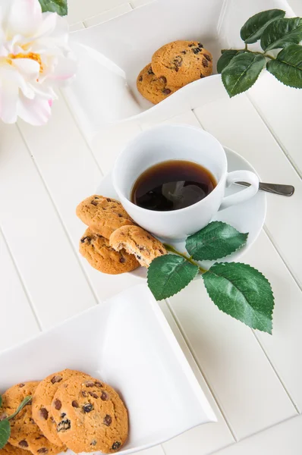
Input: Give me the width of the white coffee cup, please. [cm] Round it. Digits only.
Output: 9
Input: How wide is the chocolate chip cookie located at (89,416) where the fingers would close on it? [cm] Round it. Digits only.
Output: 6
Input: In this picture, how far from the camera is the chocolate chip cookie located at (89,416)? [cm] Round it. Digits only.
Output: 64
Input: depth from camera for the white coffee cup
[cm] Round it. Digits only.
Output: 72
Input: Depth of the metal spoon from the viewer? [cm] Round it. Digits only.
Output: 74
Input: what's the real distance the white saucer located at (230,215) to the white coffee cup located at (185,151)
[cm] Round it. Digits only.
Output: 6
